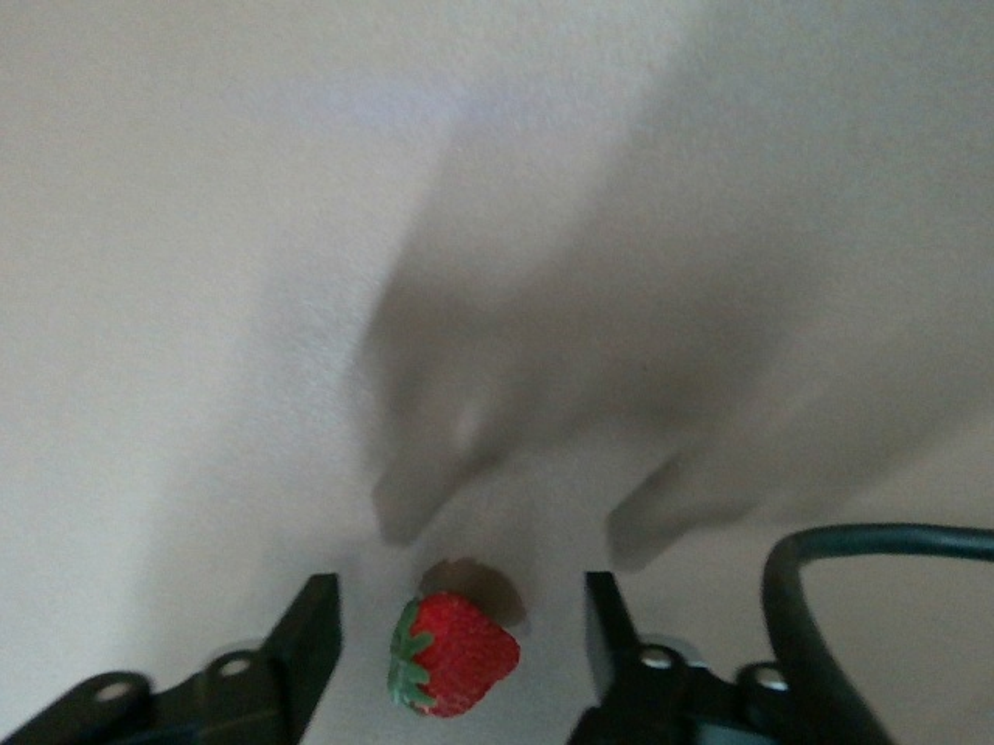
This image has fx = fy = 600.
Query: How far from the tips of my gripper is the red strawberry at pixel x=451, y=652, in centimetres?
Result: 1.5cm
